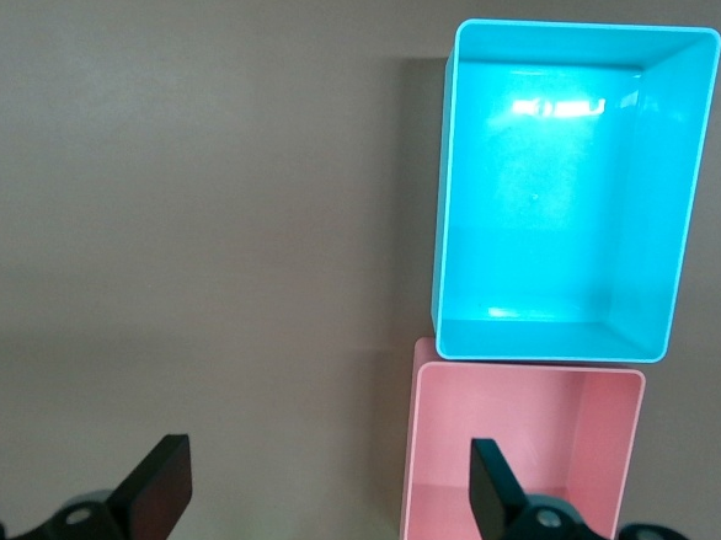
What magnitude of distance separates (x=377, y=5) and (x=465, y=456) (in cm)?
54.8

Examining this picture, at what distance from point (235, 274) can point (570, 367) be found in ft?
1.261

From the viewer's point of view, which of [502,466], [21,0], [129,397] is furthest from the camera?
[129,397]

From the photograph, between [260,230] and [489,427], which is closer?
[260,230]

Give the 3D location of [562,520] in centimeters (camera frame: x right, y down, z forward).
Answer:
(4.4, 5.5, 10.2)

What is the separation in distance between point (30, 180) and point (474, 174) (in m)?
0.502

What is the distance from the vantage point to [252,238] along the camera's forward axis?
0.554 m

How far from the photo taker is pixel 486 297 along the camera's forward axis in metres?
0.572

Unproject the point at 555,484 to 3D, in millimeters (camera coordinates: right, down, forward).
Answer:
(261, 286, 625)

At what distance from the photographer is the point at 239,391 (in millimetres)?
595

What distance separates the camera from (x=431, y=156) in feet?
1.758

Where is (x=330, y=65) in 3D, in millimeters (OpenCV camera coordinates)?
(-32, -220, 514)

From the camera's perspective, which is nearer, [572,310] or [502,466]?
[502,466]

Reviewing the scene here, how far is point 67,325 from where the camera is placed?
57.4 cm

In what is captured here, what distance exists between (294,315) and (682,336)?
48.0 centimetres

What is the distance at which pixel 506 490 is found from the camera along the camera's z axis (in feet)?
0.381

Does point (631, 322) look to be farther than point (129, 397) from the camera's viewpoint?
No

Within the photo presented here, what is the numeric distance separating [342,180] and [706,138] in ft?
1.362

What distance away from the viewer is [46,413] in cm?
59.9

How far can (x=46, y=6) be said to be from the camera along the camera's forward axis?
1.643ft

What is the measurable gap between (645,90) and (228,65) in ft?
1.491

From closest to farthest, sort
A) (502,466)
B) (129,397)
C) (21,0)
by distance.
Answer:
1. (502,466)
2. (21,0)
3. (129,397)

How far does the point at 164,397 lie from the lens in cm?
59.6
